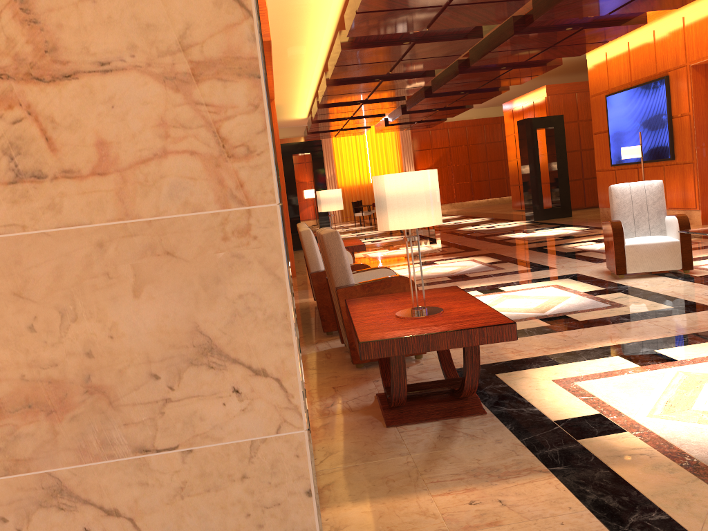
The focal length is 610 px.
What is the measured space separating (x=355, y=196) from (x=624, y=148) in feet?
54.0

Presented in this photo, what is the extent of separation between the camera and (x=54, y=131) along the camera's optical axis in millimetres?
1486

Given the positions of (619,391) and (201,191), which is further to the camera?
(619,391)

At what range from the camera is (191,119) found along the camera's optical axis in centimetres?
152

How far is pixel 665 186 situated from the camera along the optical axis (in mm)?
11045

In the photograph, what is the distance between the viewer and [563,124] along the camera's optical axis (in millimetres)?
14860

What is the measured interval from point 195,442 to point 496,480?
4.50 ft

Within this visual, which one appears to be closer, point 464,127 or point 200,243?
point 200,243

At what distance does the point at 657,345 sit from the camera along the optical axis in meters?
3.96

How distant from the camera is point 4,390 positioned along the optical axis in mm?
1511

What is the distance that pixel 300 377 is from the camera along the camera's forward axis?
63.0 inches

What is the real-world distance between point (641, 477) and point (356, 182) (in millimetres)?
23790

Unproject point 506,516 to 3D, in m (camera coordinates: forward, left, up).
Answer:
(2.18, -0.54, -0.98)

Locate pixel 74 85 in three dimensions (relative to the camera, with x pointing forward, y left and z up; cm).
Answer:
(148, 68, 38)

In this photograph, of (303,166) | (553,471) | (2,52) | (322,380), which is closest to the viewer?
(2,52)

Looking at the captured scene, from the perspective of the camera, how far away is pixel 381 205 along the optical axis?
3072mm

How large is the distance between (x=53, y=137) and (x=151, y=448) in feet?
2.67

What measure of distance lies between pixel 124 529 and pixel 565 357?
3.05m

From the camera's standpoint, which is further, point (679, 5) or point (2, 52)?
point (679, 5)

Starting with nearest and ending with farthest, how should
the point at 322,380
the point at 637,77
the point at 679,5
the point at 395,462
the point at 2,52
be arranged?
the point at 2,52, the point at 395,462, the point at 322,380, the point at 679,5, the point at 637,77

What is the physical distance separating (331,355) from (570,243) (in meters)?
6.44

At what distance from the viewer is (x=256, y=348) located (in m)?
1.58

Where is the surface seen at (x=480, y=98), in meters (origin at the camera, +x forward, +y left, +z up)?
(16.19, -3.33, 3.76)
